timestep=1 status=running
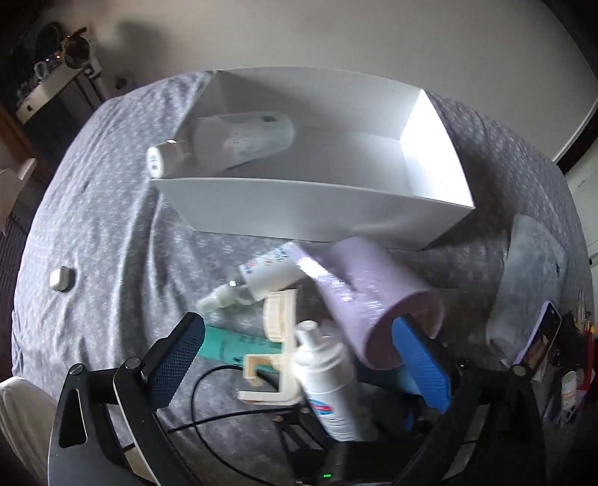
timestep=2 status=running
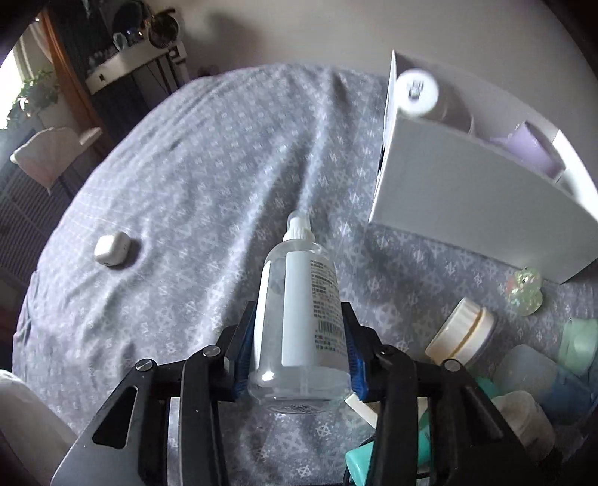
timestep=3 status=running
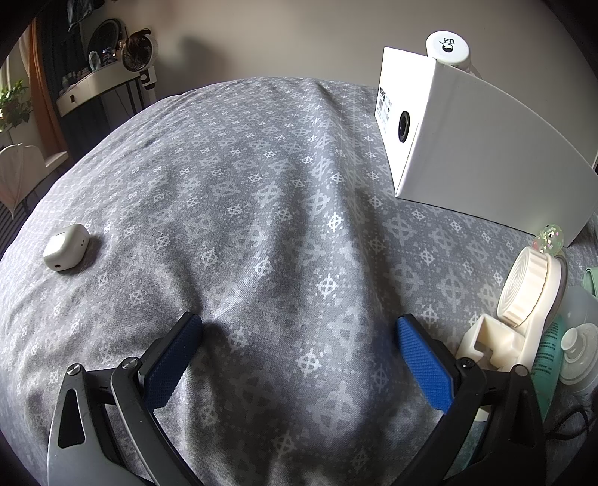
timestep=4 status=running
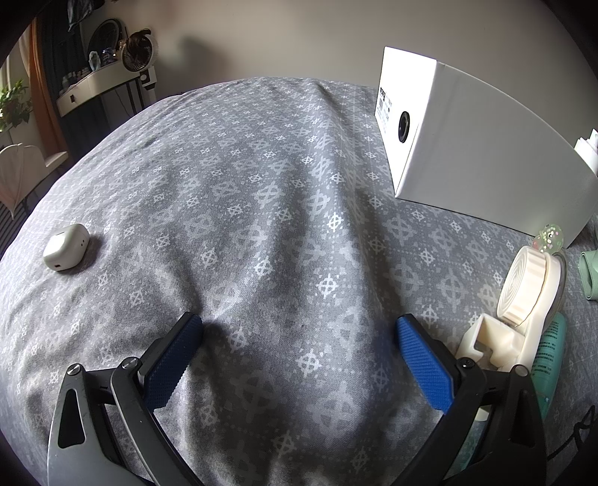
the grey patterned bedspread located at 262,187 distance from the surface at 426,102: 0.130 m
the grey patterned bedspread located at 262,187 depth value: 0.167 m
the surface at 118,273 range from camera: 0.118 m
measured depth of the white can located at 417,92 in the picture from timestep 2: 0.088 m
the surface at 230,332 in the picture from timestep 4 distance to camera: 0.101 m
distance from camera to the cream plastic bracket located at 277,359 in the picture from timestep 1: 0.176 m
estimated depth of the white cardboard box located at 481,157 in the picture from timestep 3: 0.114 m
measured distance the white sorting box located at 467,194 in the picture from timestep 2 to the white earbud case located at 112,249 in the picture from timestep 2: 0.323 m
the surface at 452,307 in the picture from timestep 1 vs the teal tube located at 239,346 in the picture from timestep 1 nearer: the teal tube located at 239,346 in the picture from timestep 1
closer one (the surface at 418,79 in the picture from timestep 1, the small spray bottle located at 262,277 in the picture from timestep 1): the small spray bottle located at 262,277 in the picture from timestep 1
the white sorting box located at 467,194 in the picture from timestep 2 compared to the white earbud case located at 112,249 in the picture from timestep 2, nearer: the white sorting box
